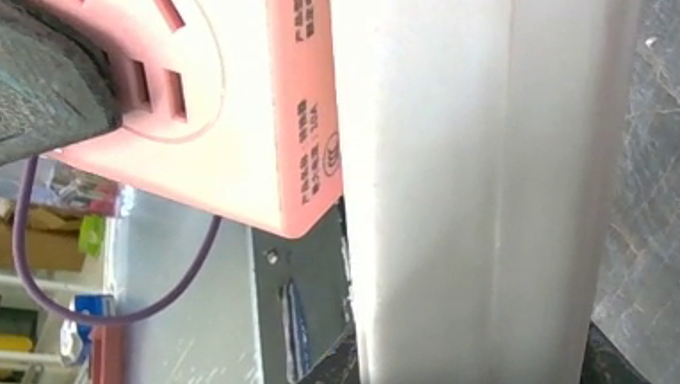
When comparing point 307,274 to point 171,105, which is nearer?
point 171,105

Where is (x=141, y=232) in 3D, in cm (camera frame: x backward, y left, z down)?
(-90.2, 21.2, 4.6)

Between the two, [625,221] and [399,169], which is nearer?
[399,169]

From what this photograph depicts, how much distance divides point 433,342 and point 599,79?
0.037 m

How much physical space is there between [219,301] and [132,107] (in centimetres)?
50.4

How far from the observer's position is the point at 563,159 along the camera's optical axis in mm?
77

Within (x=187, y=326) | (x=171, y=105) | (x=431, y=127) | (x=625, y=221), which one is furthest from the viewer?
(x=187, y=326)

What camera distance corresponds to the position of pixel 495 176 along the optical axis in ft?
0.259

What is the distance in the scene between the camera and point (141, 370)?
779mm

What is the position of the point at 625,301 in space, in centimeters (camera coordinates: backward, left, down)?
(-24.3, -9.5, 3.6)

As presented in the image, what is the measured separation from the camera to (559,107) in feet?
0.245

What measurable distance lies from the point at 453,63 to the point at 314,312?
394 mm

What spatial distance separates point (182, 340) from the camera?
2.232ft

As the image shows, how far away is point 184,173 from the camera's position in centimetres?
12.6

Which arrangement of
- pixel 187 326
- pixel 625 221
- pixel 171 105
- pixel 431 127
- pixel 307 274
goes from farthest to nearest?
1. pixel 187 326
2. pixel 307 274
3. pixel 625 221
4. pixel 171 105
5. pixel 431 127

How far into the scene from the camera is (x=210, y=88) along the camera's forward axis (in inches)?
4.50

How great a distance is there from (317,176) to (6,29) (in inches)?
1.81

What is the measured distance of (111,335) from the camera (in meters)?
0.857

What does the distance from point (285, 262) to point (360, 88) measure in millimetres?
435

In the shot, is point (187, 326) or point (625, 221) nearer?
point (625, 221)

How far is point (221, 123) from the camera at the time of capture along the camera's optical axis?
0.117m

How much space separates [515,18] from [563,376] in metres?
0.048

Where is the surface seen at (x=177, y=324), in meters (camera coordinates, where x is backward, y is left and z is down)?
(-0.705, 0.139, 0.118)
